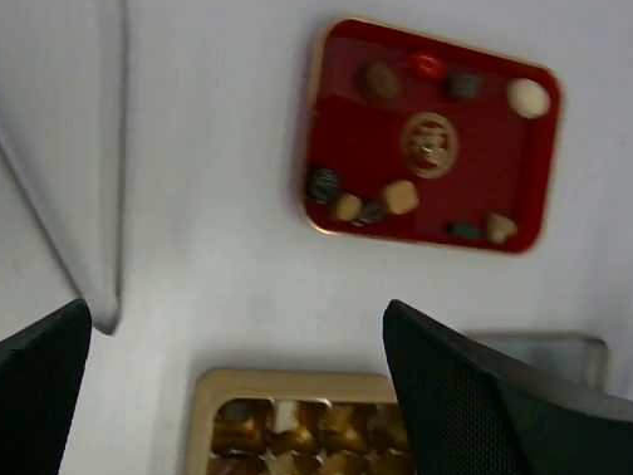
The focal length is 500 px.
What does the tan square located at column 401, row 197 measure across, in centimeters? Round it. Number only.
3
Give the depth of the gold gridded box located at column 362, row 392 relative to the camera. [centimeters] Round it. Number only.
38
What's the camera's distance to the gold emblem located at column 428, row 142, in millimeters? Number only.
420
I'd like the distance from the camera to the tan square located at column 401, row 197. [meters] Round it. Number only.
0.41
